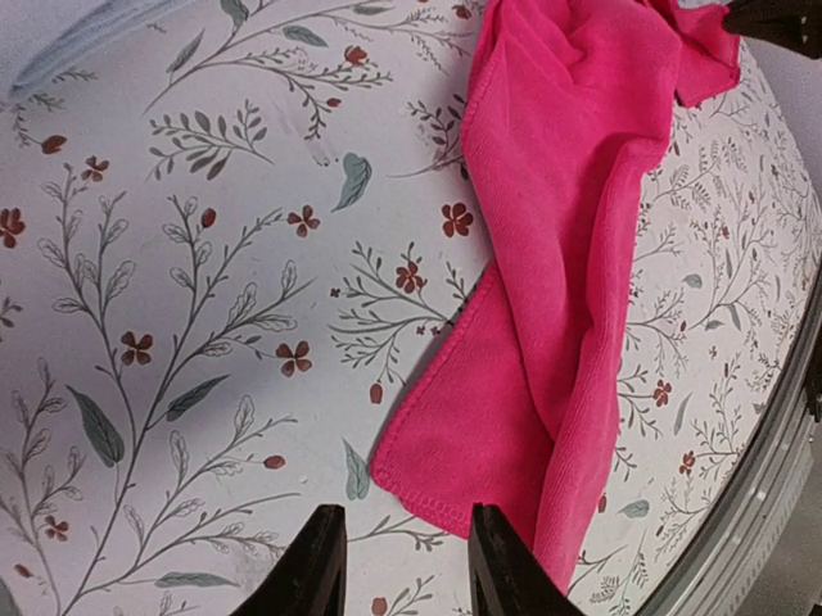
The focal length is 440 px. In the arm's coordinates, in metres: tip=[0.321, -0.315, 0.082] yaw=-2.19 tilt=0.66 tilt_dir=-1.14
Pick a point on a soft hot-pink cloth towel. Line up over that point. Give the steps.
Soft hot-pink cloth towel: pixel (509, 422)
Going straight down, the gripper lands at: (338, 453)
Offset right in the image ~ 0.077 m
Offset up in the image ~ 0.008 m
Image right, in the arm's axes = (cos(yaw), sin(yaw)) = (cos(-2.19), sin(-2.19)) = (-0.580, -0.814)
Image up, in the arm's axes = (-sin(yaw), cos(yaw)) = (0.814, -0.580)
Move = offset right * image right + offset up * image up = 0.077 * (-0.580, -0.814) + 0.008 * (0.814, -0.580) = (-0.038, -0.067) m
Target = tip + move = (0.321, -0.315) + (-0.038, -0.067) = (0.283, -0.382) m
Length of the move = sqrt((-0.038)**2 + (-0.067)**2) = 0.077 m
Lined up already (within 0.02 m)? 0.077 >= 0.02, so no
